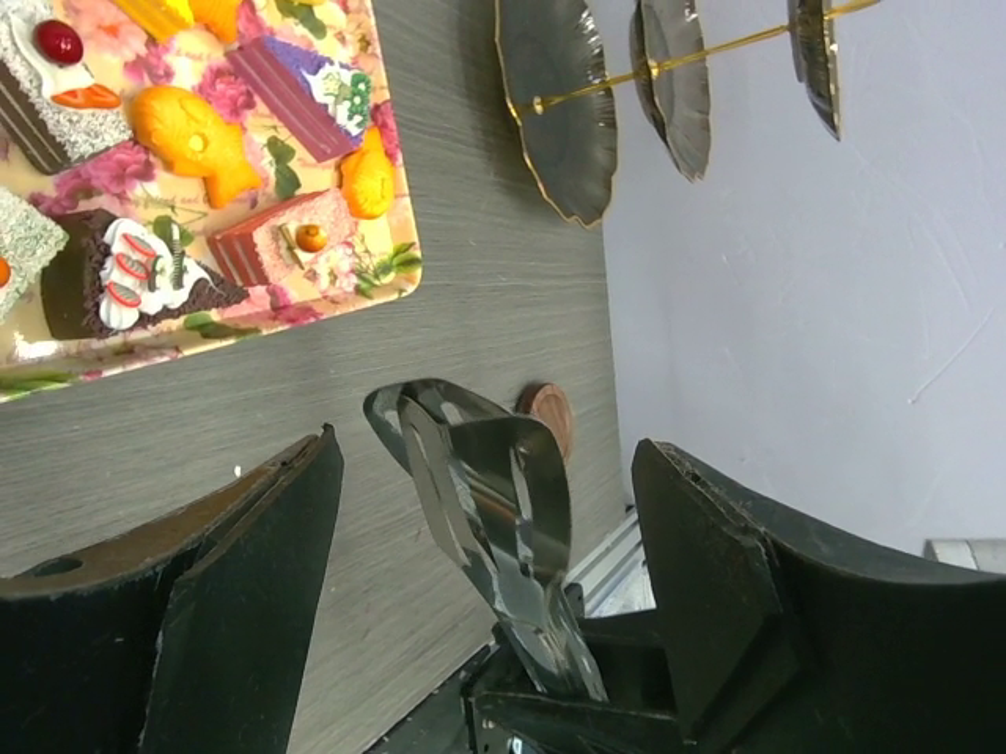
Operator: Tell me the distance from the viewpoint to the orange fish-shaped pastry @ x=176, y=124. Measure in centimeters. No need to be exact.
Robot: Roughly 26 centimeters from the viewpoint.
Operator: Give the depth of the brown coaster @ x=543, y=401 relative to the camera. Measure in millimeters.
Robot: Around 552 millimeters.
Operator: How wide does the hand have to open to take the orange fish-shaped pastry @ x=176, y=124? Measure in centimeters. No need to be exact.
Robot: Close to 3 centimeters.
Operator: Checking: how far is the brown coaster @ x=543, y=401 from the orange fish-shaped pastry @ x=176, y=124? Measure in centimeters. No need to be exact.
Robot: approx 36 centimeters
